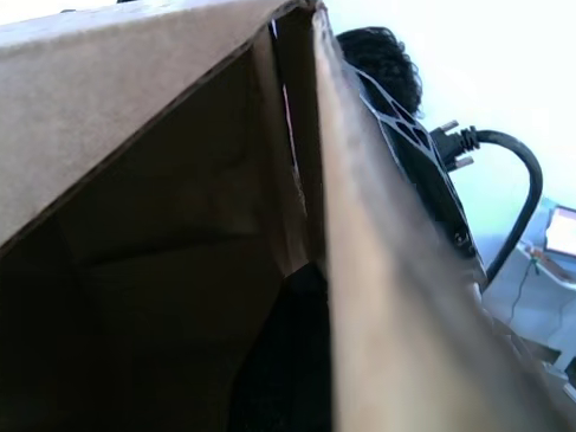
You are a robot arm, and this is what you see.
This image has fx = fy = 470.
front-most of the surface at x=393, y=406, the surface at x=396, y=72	The surface at x=393, y=406
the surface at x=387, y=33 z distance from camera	87.4 cm
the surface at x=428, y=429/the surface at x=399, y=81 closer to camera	The surface at x=428, y=429
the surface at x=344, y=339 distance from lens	8.4 cm
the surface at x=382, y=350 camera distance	7.6 cm
